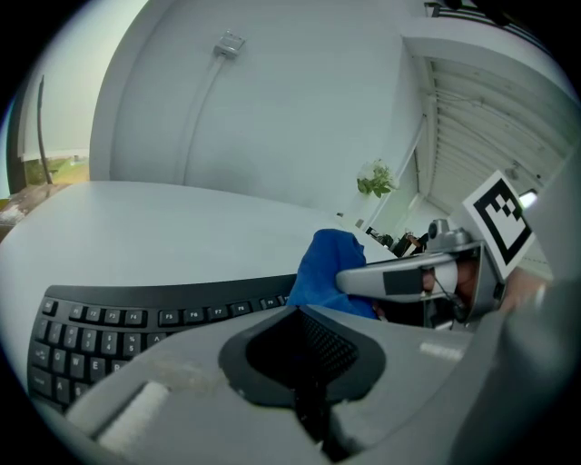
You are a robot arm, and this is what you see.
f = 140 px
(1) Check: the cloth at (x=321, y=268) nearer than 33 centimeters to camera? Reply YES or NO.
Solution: YES
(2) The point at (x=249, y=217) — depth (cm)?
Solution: 31.8 centimeters, roughly.
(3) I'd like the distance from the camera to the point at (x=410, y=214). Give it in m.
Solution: 3.328 meters, roughly.
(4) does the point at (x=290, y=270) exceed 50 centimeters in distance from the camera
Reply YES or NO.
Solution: NO
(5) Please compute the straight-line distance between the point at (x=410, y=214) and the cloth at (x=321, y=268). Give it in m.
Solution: About 4.725 meters apart.
